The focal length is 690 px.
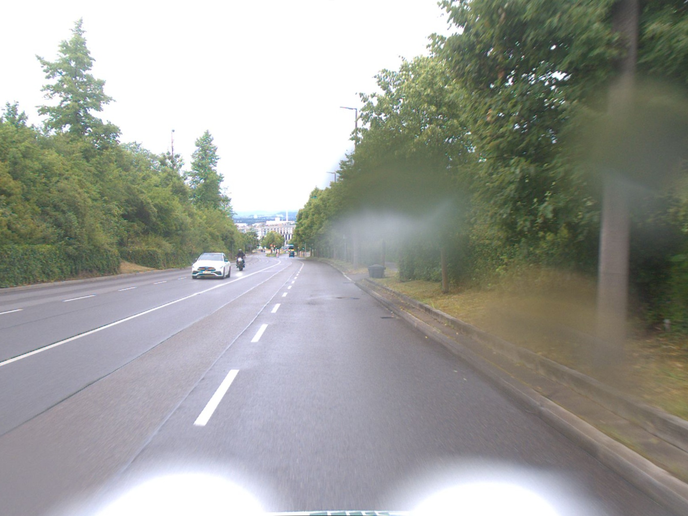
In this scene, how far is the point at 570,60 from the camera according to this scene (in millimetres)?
7391

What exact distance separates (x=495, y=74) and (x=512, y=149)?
1.06 metres

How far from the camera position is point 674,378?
6486 mm

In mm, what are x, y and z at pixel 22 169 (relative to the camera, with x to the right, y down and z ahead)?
(-14493, -3809, 30914)

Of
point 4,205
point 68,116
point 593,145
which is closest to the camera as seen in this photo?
point 593,145

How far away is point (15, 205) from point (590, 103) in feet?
80.4

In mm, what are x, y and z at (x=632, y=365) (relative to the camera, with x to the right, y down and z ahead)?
(2992, 1058, 7269)

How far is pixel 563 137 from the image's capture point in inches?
331

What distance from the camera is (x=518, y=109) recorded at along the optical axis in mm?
8188

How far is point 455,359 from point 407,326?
15.4ft

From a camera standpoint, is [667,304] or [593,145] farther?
[667,304]

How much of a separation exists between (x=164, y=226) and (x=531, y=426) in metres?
51.4

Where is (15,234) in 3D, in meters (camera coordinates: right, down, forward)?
(-12.98, -0.89, 27.16)

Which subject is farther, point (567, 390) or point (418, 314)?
point (418, 314)

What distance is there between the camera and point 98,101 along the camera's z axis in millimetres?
45213

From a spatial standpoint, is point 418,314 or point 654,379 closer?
point 654,379

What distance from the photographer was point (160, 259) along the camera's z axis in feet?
168

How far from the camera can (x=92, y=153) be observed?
43.6m

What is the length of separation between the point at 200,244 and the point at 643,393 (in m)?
71.7

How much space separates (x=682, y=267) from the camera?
8.69 metres

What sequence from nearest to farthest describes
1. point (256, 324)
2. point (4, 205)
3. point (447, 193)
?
point (256, 324)
point (447, 193)
point (4, 205)

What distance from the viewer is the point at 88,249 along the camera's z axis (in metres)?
33.8

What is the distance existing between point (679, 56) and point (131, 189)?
48476mm
